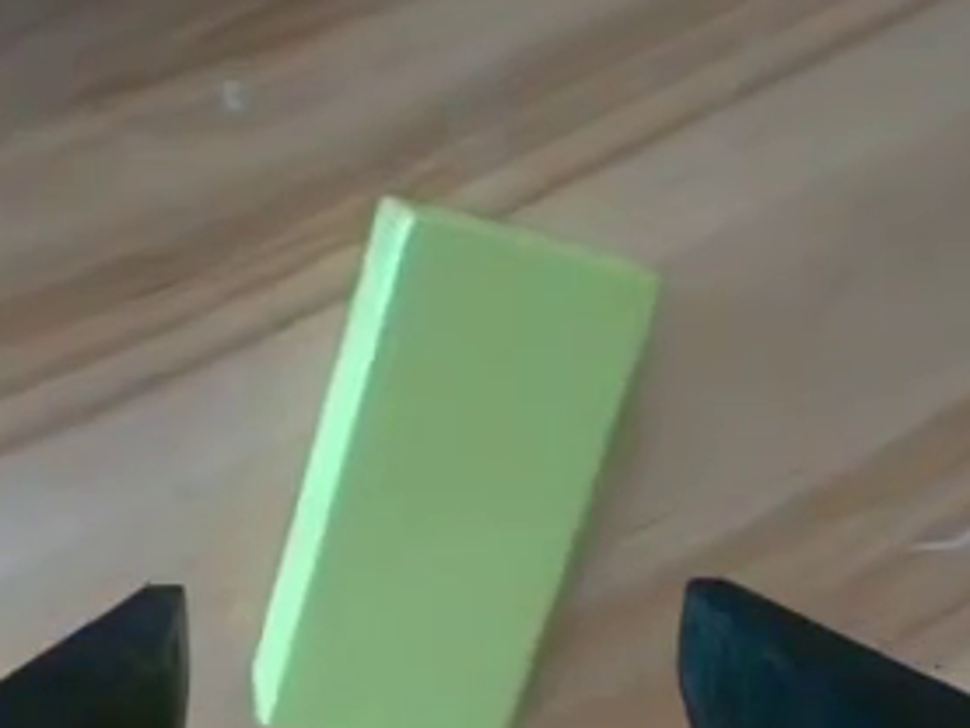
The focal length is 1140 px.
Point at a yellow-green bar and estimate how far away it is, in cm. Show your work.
Position in the image: (456, 477)
Opposite edges: (310, 456), (584, 532)
Span in the image = sqrt((584 - 310)**2 + (532 - 456)**2) = 284 px
Real span ~ 3.5 cm
Distance = focal length * real span / span in the image = 1140 * 3.5 / 284 = 14.0 cm
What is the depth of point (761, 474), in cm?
14.8
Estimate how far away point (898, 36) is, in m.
0.134
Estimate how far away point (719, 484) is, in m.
0.148
